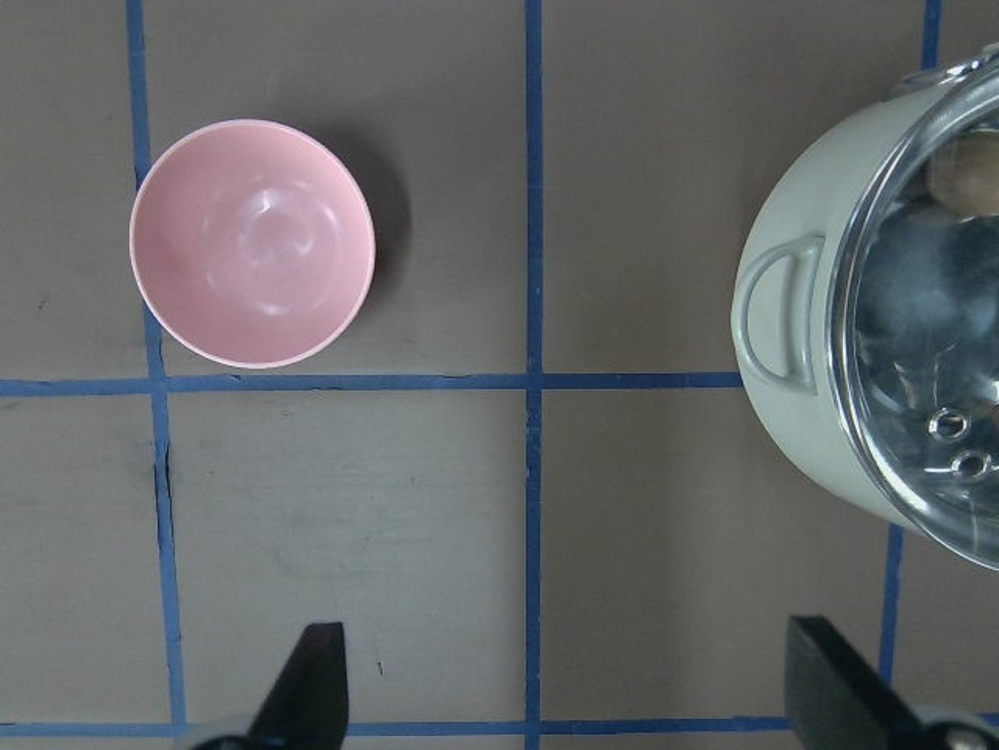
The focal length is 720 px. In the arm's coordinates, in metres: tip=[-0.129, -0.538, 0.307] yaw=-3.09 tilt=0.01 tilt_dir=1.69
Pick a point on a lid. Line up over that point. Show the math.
Lid: at (913, 303)
Spot straight below the gripper: (523, 413)
Error right in the picture ~ 0.225 m
Error up in the picture ~ 0.068 m
Picture right, in the arm's axes = (cos(yaw), sin(yaw)) = (cos(-3.09), sin(-3.09)) = (-0.999, -0.052)
Picture up, in the arm's axes = (-sin(yaw), cos(yaw)) = (0.052, -0.999)
Move = error right * picture right + error up * picture up = 0.225 * (-0.999, -0.052) + 0.068 * (0.052, -0.999) = (-0.221, -0.080) m
Target = tip + move = (-0.129, -0.538) + (-0.221, -0.080) = (-0.350, -0.618) m
Distance to move = sqrt((-0.221)**2 + (-0.080)**2) = 0.235 m
Already lined up (within 0.02 m)? 0.235 >= 0.02, so no
